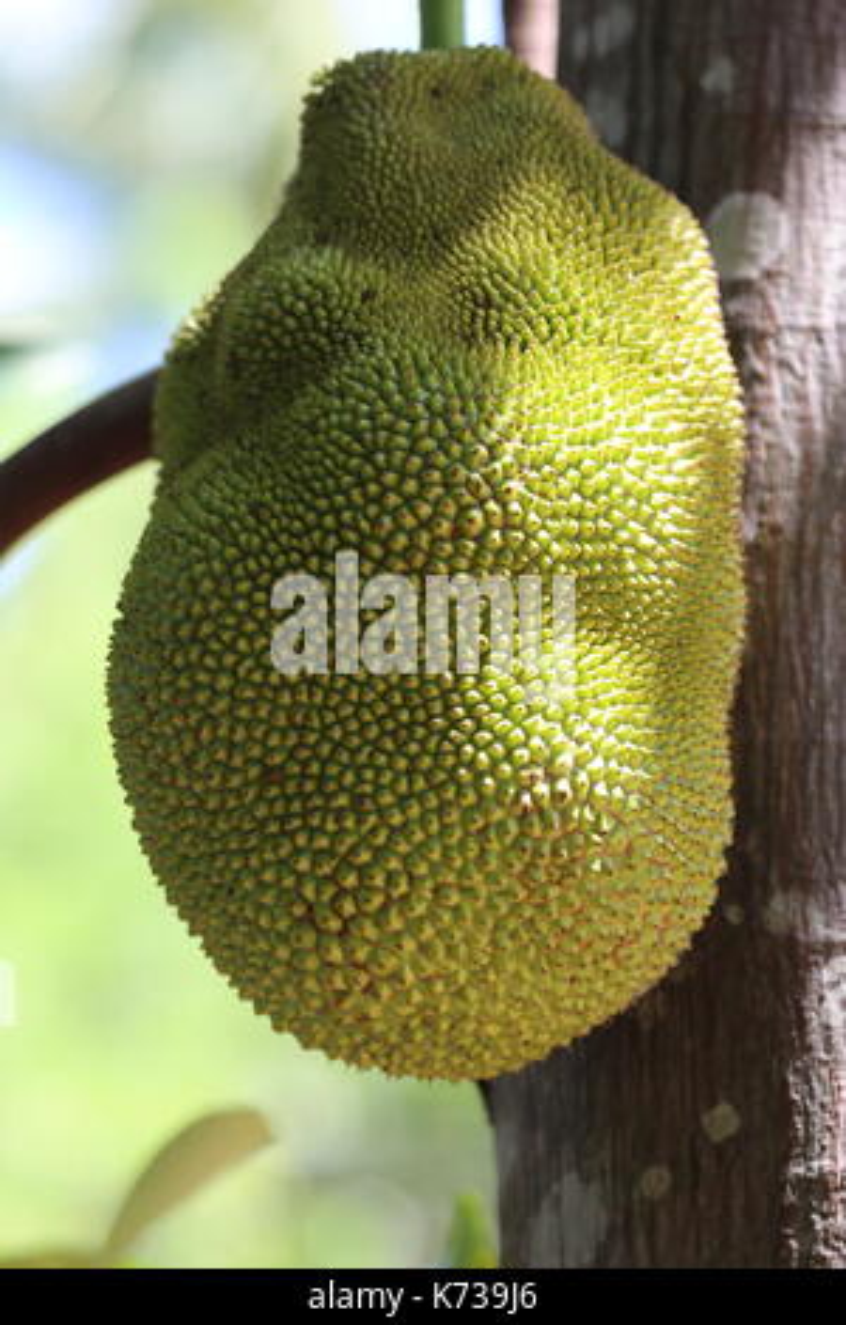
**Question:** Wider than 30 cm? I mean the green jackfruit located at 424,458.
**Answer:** No.

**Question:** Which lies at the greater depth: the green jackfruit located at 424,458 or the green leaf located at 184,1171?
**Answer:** The green leaf.

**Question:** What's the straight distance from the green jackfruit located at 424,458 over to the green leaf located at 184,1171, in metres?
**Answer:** 0.398 m.

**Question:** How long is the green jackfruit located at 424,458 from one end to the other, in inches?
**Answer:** 14.2 in.

